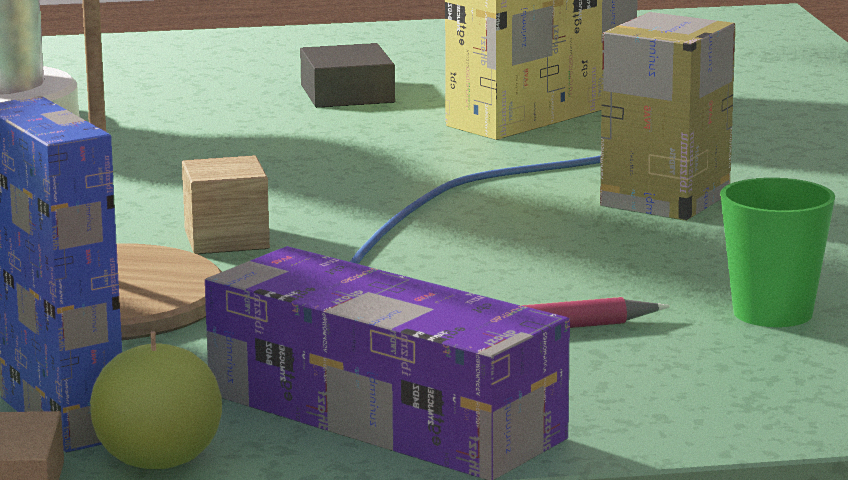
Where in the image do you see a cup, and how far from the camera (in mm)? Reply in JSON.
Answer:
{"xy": [775, 247], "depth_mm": 1479}

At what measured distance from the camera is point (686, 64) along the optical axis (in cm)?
166.7

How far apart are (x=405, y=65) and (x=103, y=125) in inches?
24.74

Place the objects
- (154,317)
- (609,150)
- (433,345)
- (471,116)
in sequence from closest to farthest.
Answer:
(433,345) → (154,317) → (609,150) → (471,116)

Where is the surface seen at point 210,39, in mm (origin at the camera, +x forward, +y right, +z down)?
(2207, -193, -181)

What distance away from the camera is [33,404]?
1.359m

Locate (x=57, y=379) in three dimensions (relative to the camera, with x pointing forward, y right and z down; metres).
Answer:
(1.320, -0.198, 0.075)

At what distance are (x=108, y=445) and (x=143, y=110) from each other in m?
0.728

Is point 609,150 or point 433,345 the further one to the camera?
point 609,150

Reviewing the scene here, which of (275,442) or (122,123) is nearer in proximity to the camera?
(275,442)

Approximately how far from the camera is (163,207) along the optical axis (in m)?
1.740

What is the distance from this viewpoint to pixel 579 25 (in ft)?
6.331

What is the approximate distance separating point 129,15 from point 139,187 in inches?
169.59

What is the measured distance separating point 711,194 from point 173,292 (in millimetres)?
417

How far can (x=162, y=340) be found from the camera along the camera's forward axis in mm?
1490

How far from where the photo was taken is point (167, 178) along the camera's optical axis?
1.806 m

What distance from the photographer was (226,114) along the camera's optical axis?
1970mm

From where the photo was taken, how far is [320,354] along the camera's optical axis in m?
1.343
